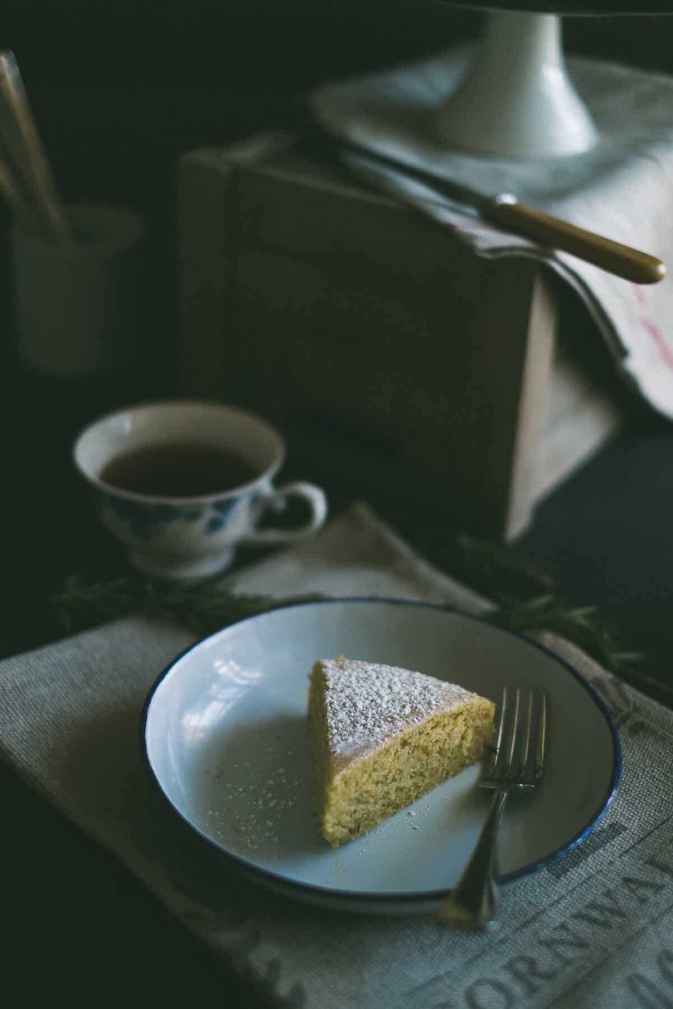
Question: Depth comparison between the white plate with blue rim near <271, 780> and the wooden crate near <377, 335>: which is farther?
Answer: The wooden crate

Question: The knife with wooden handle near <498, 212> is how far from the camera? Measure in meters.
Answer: 0.836 meters

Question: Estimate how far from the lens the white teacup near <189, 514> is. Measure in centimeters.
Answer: 83.0 centimeters

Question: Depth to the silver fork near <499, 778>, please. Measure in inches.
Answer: 28.5 inches

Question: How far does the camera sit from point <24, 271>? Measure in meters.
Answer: 0.991 meters

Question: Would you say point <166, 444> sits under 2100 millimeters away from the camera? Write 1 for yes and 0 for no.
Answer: 1

